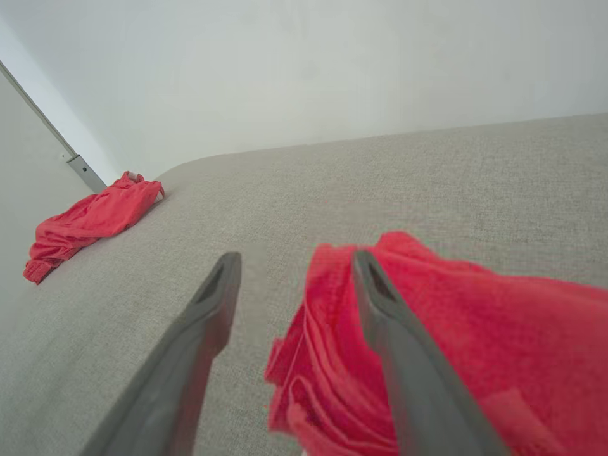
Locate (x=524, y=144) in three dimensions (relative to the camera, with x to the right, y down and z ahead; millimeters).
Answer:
(161, -61, 224)

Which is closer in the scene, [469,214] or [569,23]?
[469,214]

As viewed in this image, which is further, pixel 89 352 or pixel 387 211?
pixel 89 352

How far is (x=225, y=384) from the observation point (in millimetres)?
170

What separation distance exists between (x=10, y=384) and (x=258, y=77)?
0.55 metres

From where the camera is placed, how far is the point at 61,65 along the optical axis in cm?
83.5

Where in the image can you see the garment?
[534,329]

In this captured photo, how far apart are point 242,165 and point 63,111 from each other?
34.56 inches

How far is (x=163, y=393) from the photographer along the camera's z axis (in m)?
0.06

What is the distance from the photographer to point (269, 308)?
0.639 ft

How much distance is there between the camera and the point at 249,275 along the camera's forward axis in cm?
22.7

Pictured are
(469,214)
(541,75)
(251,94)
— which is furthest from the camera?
(251,94)

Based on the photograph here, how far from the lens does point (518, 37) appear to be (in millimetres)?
371

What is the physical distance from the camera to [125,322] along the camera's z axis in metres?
0.25

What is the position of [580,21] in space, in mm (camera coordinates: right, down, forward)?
(304, -227, 335)

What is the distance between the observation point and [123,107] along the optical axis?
2.719ft

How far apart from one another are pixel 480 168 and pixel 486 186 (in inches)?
0.88

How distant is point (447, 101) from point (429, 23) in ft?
0.34
